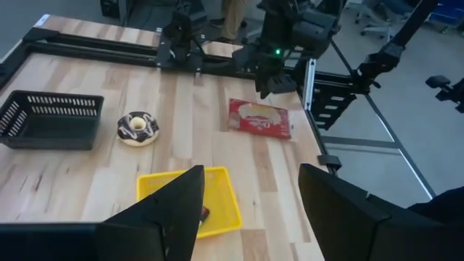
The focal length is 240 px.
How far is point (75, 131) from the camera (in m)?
0.468
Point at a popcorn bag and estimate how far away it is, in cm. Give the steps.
Location: (257, 119)
Edge pixels: (229, 113), (289, 125)
Apparent size = √((289 - 229)² + (125 - 113)²) = 61 px
Actual size ≈ 15.8 cm
Distance = focal length × actual size / apparent size = 240 × 15.8 / 61 = 62.2 cm
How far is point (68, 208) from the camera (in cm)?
38.0
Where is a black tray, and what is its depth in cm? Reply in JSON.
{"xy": [48, 119], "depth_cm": 47.2}
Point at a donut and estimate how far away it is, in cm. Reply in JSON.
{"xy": [138, 125], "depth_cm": 48.8}
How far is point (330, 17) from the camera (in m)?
0.416
